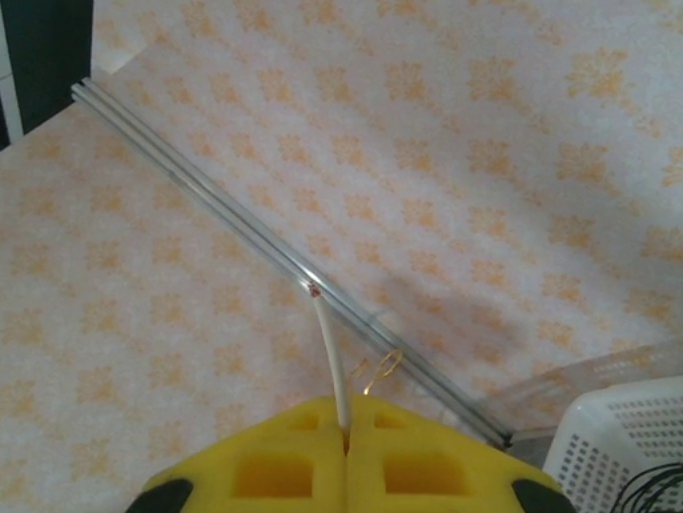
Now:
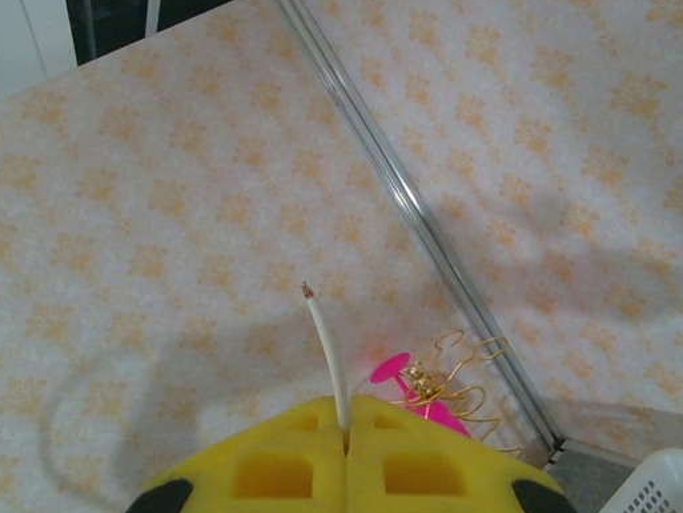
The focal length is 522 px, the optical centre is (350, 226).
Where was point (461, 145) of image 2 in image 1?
[299, 184]
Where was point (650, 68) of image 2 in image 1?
[402, 55]
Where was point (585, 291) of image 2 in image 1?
[456, 278]
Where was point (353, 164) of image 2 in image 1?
[215, 237]
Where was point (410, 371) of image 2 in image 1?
hidden
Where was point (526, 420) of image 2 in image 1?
[470, 429]
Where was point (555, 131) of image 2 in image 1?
[363, 139]
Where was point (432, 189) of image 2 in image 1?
[296, 236]
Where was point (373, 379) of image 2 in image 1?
hidden
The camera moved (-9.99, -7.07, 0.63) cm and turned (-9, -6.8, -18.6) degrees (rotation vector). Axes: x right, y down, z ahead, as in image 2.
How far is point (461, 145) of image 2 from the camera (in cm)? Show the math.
Match in image 1: (299, 184)
Lens distortion: small
Corrected for the turn = (299, 184) rotated by (9, 6.8, 18.6) degrees = (390, 97)
Disparity in x = 390 - 461 = -71 px
Pixels from centre = 390 - 350 = 40 px
Depth = (focal length × move right - pixels from centre × move ahead) / disparity = (522 × (-9.99) - 40 × 0.63) / (-71) = (-5214.78 - 25.2) / (-71) = -5239.98 / (-71) = 73.8 cm
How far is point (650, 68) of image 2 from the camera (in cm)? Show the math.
Match in image 1: (402, 55)
Lens distortion: small
Corrected for the turn = (402, 55) rotated by (9, 6.8, 18.6) degrees = (541, -7)
Disparity in x = 541 - 650 = -109 px
Pixels from centre = 541 - 350 = 191 px
Depth = (focal length × move right - pixels from centre × move ahead) / disparity = (522 × (-9.99) - 191 × 0.63) / (-109) = (-5214.78 - 120.33) / (-109) = -5335.11 / (-109) = 48.9 cm
